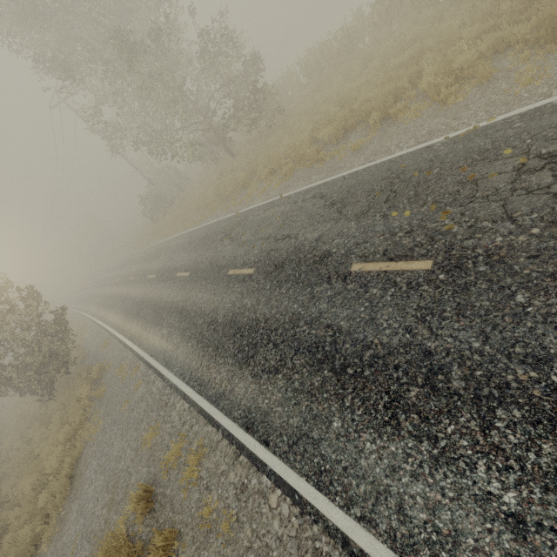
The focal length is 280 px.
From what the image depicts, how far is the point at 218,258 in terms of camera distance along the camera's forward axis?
35.6 ft

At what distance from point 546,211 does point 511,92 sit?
3.97m

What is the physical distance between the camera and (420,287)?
4.25m

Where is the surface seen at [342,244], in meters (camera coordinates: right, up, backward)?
(1.41, 0.74, -6.15)

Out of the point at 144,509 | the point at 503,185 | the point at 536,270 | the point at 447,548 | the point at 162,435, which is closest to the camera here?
the point at 447,548

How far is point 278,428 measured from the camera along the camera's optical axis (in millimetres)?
4582

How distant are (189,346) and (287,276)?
382cm

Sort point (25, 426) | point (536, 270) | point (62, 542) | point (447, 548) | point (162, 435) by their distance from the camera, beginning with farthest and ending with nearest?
point (25, 426)
point (62, 542)
point (162, 435)
point (536, 270)
point (447, 548)

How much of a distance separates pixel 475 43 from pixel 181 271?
13194 mm

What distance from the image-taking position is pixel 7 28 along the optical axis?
14.0 metres

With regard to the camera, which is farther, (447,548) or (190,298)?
(190,298)

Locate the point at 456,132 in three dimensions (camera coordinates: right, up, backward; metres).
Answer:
(3.85, 3.15, -6.02)

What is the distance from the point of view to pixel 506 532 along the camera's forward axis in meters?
2.40

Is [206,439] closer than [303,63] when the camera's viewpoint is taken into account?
Yes

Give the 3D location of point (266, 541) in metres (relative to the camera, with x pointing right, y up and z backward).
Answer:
(-0.16, -3.64, -3.85)

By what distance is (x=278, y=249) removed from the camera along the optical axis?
7.99 meters

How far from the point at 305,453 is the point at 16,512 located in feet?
39.4

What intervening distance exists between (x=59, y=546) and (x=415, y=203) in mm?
12256

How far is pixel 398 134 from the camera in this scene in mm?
7918

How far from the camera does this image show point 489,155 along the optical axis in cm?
495

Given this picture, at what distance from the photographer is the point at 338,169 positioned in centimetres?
905
